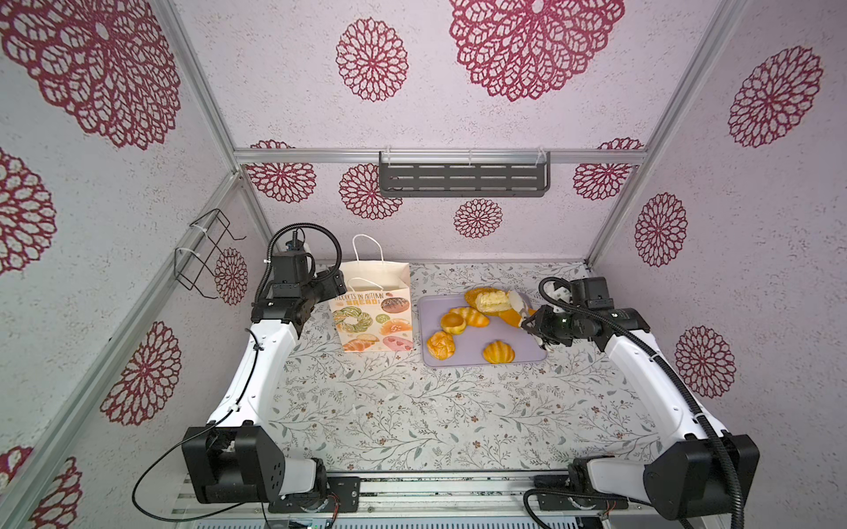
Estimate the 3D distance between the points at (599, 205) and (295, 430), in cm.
116.2
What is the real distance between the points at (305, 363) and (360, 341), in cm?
18.1
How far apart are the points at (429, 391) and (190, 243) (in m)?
0.700
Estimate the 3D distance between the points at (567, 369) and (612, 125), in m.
0.691
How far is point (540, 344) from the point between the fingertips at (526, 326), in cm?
8.6
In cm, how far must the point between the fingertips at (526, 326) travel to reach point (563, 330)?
13.9
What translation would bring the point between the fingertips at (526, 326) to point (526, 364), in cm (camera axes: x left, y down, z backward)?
-5.0, 12.6, -14.9
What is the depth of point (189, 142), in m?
0.792
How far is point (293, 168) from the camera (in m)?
0.990
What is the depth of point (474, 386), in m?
0.927
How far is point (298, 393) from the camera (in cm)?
91.6
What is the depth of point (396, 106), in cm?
85.9
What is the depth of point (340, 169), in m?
0.996
